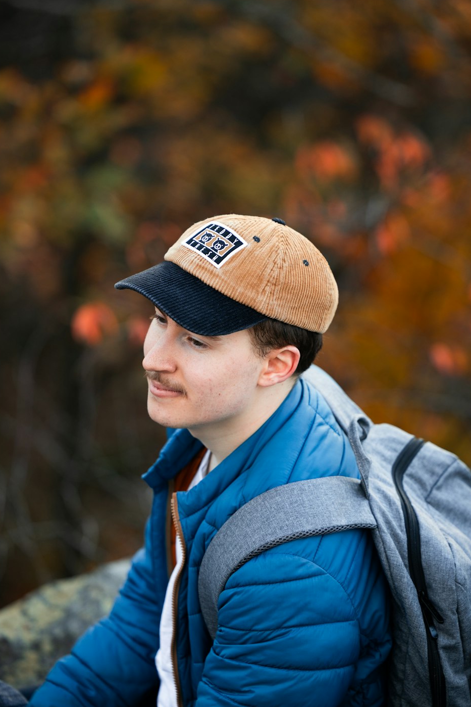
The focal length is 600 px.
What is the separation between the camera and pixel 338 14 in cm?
594

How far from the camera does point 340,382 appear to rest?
5001mm

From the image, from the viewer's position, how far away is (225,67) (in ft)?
23.2

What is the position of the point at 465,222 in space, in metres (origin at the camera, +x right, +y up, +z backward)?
(1.97, 1.12, -5.16)

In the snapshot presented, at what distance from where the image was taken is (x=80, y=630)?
259 centimetres

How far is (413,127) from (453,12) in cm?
237

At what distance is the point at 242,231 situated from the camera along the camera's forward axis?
61.3 inches

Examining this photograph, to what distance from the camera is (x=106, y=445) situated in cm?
715

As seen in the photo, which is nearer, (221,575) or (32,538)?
(221,575)

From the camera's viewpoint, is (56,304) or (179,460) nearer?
(179,460)

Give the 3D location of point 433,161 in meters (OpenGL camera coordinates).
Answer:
(1.88, 1.82, -5.71)

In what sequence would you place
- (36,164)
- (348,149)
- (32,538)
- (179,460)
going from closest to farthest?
(179,460) < (36,164) < (32,538) < (348,149)

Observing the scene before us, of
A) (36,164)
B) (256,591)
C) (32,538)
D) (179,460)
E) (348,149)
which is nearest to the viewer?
(256,591)

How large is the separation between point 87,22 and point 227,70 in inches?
81.7

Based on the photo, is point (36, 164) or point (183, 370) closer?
point (183, 370)

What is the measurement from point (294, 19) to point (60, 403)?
4.48m

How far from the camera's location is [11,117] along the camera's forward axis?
4.56 metres

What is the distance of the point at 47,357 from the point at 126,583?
18.0 feet

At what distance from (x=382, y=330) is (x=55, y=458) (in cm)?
312

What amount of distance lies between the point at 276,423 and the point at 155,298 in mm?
479

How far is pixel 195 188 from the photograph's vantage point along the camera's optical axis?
6.71 meters

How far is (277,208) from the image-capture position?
6.35 m

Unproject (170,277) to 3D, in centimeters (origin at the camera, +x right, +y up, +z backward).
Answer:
(-17, 20, -158)
